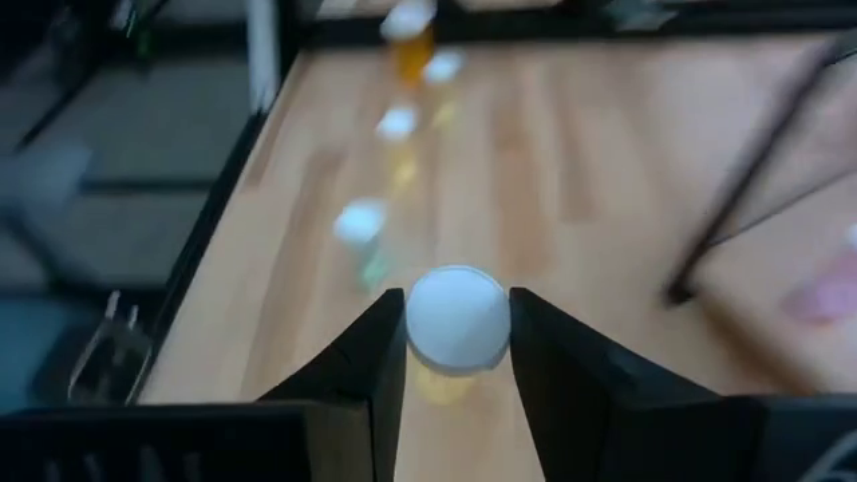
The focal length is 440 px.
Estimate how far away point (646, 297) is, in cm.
29.3
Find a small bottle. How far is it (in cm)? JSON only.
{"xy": [442, 68], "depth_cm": 39.0}
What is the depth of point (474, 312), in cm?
10.3
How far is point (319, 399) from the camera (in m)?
0.057
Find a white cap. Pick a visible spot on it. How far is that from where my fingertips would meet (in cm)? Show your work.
Where the fingertips would meet: at (467, 309), depth ≈ 10.9 cm
White cap: at (457, 309), depth ≈ 10.4 cm
Ahead = object depth − fingertip depth = 10.4 − 10.9 = -0.5 cm
Right of the fingertips ≈ -0.3 cm
Down from the fingertips ≈ -0.1 cm
Distance = √(ahead² + right² + down²) = √((-0.5)² + (-0.3)² + (-0.1)²) = 0.6 cm
